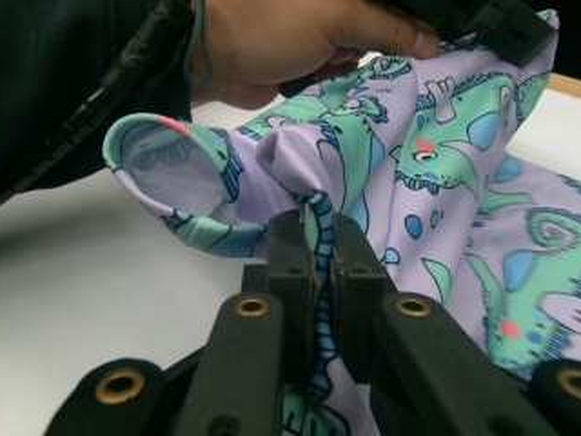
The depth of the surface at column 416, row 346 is 6.2 cm.
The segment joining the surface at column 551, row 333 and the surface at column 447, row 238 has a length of 7.5 cm.
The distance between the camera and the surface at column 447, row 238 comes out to 15.7 cm.
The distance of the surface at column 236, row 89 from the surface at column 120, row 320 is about 13.5 cm.
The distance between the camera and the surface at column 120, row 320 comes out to 19.5 cm.
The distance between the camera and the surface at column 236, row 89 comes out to 21.3 cm.
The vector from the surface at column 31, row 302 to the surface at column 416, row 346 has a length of 21.1 cm.
